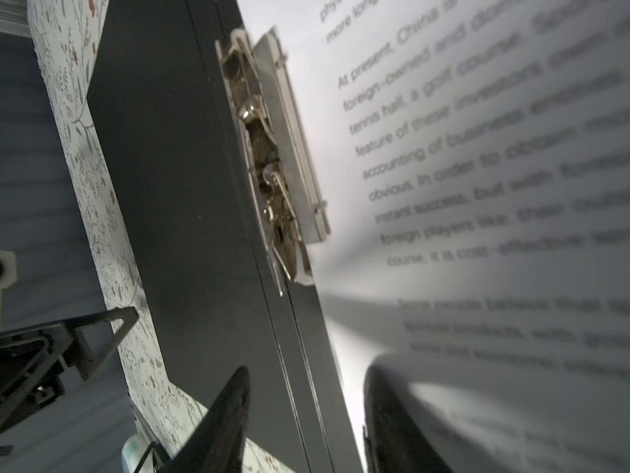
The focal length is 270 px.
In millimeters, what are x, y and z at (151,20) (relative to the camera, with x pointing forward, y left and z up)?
(148, 95, 117)

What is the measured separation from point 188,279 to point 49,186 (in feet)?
1.784

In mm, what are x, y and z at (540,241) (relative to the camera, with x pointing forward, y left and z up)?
(61, -51, -1)

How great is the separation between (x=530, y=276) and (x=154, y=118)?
210mm

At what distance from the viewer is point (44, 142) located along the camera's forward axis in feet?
1.648

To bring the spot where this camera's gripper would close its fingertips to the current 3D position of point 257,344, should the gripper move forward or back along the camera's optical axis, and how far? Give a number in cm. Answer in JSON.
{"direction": "forward", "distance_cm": 5.7}

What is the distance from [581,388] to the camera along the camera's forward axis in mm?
63

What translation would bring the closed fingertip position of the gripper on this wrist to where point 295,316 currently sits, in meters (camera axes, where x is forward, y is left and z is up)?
(0.032, 0.006, 0.013)

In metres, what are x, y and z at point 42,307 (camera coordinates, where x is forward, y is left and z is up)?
(0.499, 0.527, -0.128)

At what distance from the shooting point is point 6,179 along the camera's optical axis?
1.526 ft

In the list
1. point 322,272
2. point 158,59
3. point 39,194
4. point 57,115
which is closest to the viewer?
point 322,272

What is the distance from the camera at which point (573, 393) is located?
0.064 metres

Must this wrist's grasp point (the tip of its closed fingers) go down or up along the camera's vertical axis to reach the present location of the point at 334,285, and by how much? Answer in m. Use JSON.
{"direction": "up", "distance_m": 0.030}

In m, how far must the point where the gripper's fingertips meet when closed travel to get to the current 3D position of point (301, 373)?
0.042

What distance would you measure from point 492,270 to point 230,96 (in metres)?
0.114

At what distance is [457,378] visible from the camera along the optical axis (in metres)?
0.081

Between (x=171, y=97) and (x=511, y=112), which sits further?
(x=171, y=97)

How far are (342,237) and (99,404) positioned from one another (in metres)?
0.751

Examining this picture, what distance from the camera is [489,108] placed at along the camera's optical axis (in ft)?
0.196

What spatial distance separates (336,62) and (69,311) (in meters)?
0.704

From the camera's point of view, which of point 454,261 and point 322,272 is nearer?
point 454,261

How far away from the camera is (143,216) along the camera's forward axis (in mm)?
234

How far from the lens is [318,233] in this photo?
0.101 meters

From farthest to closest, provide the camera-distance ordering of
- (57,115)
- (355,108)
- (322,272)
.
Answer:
1. (57,115)
2. (322,272)
3. (355,108)

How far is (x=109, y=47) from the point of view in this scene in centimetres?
20.4

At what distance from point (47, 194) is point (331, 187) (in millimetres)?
675

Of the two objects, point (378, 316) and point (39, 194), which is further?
point (39, 194)
